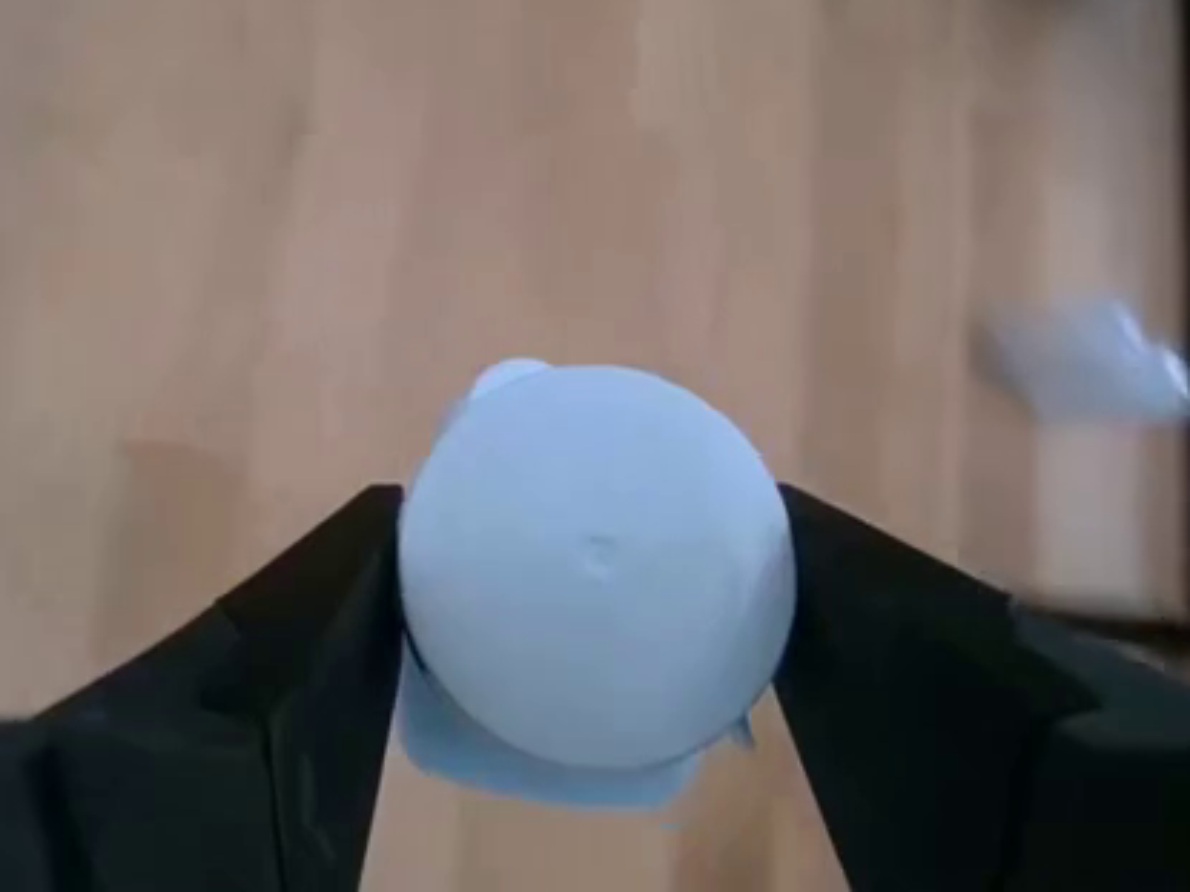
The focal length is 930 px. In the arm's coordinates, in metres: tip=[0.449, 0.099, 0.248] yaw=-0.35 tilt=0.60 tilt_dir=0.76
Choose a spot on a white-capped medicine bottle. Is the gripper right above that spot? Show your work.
White-capped medicine bottle: at (597, 563)
Going straight down, the gripper lands at: (562, 525)
Gap right in the picture ≈ -0.005 m (as if seen from straight overhead; perspective puts the point's pixel right of the landing spot)
Gap up in the picture ≈ -0.003 m
Picture right, in the arm's axes = (cos(yaw), sin(yaw)) = (cos(-0.35), sin(-0.35)) = (0.939, -0.343)
Picture up, in the arm's axes = (-sin(yaw), cos(yaw)) = (0.343, 0.939)
Move = gap right * picture right + gap up * picture up = -0.005 * (0.939, -0.343) + (-0.003) * (0.343, 0.939) = (-0.006, -0.001) m
Target = tip + move = (0.449, 0.099) + (-0.006, -0.001) = (0.443, 0.098) m
Distance to move = sqrt((-0.006)^2 + (-0.001)^2) = 0.006 m
Lined up (within 0.02 m)? 0.006 < 0.02, so yes
